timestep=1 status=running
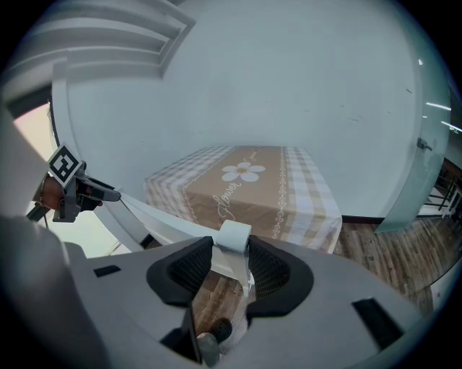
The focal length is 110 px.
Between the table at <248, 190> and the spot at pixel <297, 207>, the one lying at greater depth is the table at <248, 190>.
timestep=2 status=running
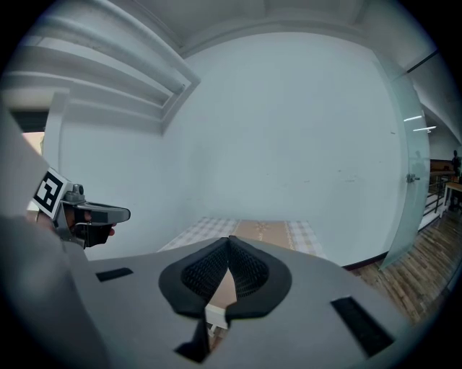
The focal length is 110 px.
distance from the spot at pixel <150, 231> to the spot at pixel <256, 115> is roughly 133.3 cm
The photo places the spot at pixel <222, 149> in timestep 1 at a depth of 77.7 cm.
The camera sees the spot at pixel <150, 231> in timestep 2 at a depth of 83.0 cm.
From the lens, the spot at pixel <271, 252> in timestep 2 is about 7.3 cm away.
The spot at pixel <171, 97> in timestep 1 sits 88.5 cm from the camera.
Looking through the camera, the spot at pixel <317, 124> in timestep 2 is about 59.0 cm away.
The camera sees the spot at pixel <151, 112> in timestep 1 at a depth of 81.9 cm.
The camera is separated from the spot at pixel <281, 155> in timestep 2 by 70.7 cm.
